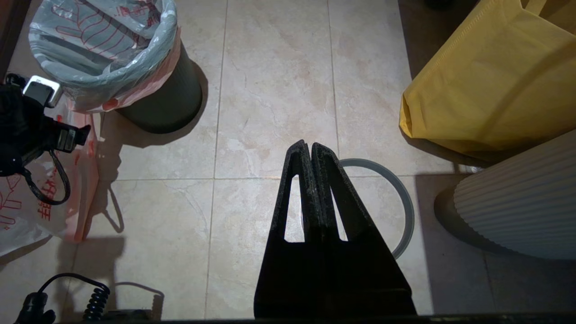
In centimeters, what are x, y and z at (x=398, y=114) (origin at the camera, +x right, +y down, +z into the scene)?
(28.2, -12.6, 74.4)

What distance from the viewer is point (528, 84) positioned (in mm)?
445

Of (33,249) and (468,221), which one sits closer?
(468,221)

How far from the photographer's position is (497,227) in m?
0.495

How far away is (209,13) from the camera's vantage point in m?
0.836

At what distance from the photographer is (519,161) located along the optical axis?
446mm

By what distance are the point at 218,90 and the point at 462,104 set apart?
57.1 cm

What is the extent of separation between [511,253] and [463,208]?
0.208m

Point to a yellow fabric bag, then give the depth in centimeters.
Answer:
[486, 81], 48.8 centimeters

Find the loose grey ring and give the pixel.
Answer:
(396, 203)

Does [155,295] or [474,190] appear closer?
[474,190]

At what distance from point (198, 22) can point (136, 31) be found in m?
0.321

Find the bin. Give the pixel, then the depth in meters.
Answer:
(161, 101), 0.614 meters

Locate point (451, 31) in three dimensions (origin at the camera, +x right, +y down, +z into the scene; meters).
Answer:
(0.460, -0.375, 0.812)

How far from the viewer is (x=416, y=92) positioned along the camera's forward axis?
0.656 metres

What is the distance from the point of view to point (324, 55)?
79.6cm

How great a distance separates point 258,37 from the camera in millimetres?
813

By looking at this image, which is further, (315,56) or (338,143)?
(315,56)

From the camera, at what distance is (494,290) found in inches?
24.33

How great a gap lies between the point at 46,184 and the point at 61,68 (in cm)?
25.0
